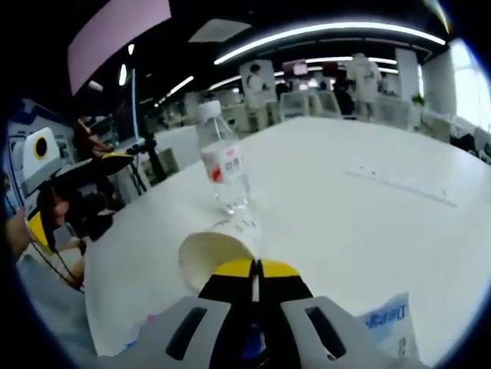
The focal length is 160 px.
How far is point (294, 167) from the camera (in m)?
0.368
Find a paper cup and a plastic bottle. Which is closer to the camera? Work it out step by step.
Paper cup: at (232, 240), depth ≈ 11.0 cm
Plastic bottle: at (217, 140), depth ≈ 20.7 cm
Compare the depths: 11.0 < 20.7
Closer to the camera: paper cup
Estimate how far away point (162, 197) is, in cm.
37.6
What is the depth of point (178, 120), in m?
4.359
